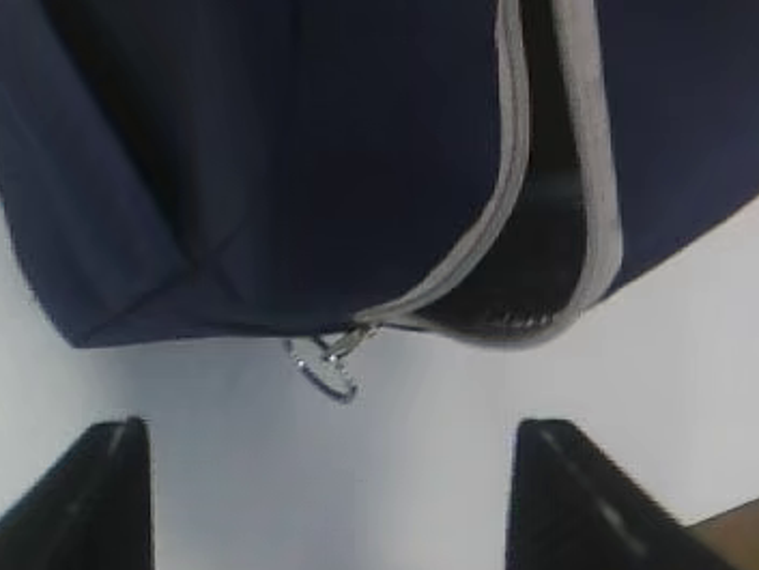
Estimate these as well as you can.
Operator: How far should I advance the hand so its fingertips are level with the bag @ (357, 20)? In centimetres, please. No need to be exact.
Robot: Something like 8 cm.
